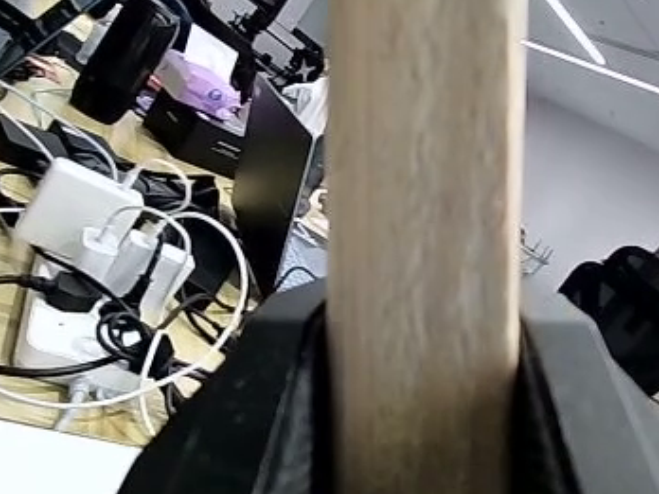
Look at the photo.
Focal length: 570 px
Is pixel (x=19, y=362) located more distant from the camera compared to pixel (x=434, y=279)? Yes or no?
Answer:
yes
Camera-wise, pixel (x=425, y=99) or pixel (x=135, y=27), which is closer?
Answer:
pixel (x=425, y=99)
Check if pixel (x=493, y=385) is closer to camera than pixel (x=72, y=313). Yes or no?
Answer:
yes
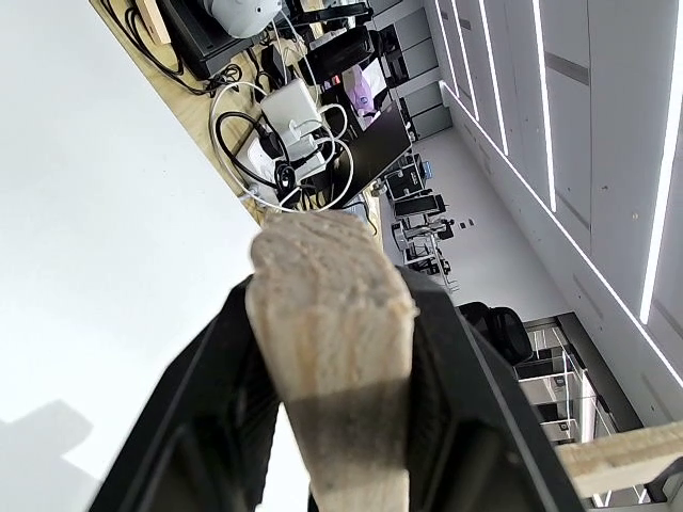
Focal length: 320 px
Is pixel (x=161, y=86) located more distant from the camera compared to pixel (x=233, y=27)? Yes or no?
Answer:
no
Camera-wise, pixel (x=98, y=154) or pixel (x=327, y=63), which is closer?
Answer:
pixel (x=98, y=154)
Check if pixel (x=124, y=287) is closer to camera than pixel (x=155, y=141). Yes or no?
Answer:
yes
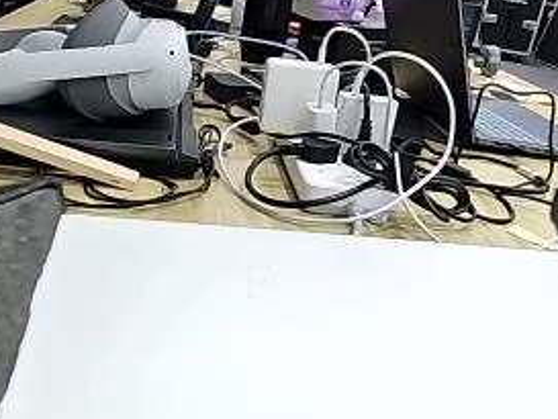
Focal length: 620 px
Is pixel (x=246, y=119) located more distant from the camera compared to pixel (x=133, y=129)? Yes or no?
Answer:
yes
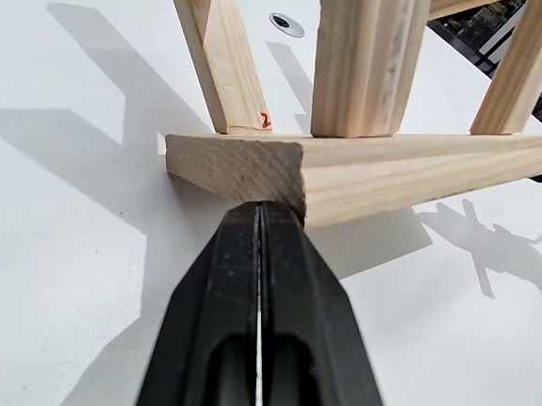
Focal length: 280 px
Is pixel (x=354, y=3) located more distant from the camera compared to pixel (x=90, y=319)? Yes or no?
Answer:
no
